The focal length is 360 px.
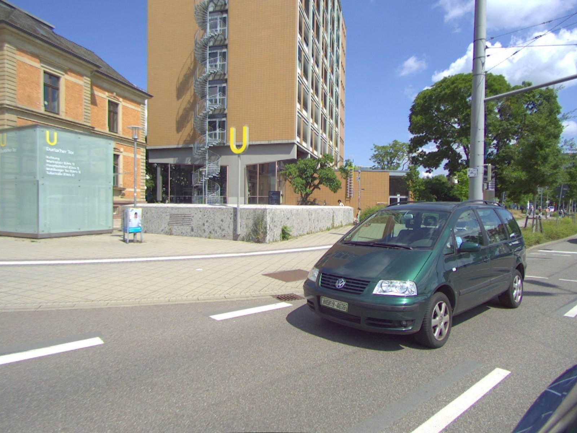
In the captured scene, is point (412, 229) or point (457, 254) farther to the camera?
point (412, 229)

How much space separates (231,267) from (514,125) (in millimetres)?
45950

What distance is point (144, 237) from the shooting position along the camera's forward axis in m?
14.3

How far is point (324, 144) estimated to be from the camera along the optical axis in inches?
2173

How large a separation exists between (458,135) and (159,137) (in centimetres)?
3931

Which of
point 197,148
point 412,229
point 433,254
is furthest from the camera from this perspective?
point 197,148

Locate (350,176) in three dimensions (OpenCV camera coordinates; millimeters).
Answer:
(6722, -4179, 39339)

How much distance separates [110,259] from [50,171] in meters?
6.68

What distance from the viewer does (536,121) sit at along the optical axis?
766 inches

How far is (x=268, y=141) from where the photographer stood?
121 feet

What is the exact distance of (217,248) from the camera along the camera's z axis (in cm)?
1184

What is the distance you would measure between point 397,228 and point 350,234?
51.6 inches

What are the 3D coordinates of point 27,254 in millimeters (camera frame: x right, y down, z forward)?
(-7158, 1019, 9466)

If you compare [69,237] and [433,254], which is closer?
[433,254]

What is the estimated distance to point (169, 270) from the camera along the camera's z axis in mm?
8248

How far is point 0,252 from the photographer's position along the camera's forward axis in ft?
32.0

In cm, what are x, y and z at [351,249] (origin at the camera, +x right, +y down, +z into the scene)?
(87, 44, 501)

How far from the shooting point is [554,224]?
21.8m

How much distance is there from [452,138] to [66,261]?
2205 inches

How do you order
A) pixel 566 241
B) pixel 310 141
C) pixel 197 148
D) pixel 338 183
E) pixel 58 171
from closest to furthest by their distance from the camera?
pixel 58 171 < pixel 566 241 < pixel 338 183 < pixel 197 148 < pixel 310 141

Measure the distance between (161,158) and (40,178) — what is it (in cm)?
2878

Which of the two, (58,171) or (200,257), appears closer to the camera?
(200,257)

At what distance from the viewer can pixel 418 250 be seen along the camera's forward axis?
14.5ft
